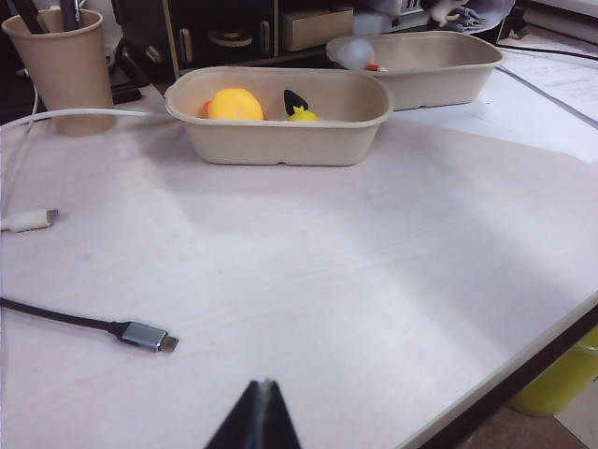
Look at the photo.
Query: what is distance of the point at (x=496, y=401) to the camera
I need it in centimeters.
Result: The range from the camera to the point at (x=496, y=401) is 23.2 centimeters.
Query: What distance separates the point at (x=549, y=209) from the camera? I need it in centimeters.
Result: Looking through the camera, the point at (x=549, y=209) is about 33.0 centimeters away.
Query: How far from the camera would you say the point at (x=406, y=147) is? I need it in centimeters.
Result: The estimated depth of the point at (x=406, y=147) from the camera is 39.6 centimeters.
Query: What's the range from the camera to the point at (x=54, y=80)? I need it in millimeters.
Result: The z-distance from the camera to the point at (x=54, y=80) is 354 millimeters.
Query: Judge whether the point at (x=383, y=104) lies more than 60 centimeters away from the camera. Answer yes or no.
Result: no
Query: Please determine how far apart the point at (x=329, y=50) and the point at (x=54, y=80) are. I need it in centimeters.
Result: In the real scene, the point at (x=329, y=50) and the point at (x=54, y=80) are separated by 25.7 centimeters, point to point.
